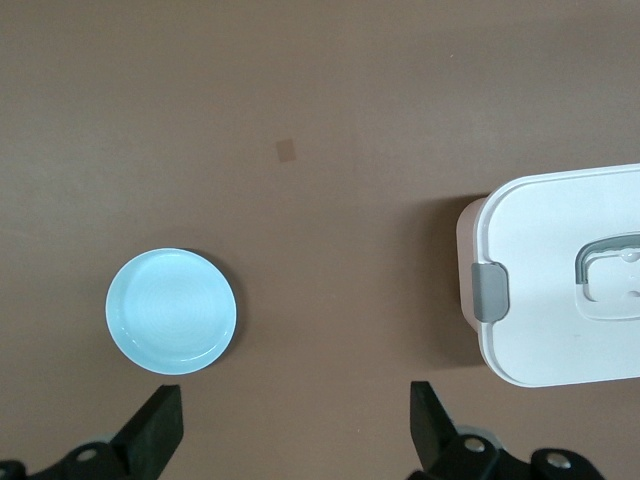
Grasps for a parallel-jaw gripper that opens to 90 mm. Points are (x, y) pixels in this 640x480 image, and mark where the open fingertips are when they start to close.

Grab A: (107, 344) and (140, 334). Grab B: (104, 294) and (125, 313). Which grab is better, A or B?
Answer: A

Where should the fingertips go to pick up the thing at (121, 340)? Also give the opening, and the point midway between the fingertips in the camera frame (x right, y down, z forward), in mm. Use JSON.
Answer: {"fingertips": [[178, 266], [181, 237]], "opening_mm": 42, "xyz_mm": [-206, 11, 555]}

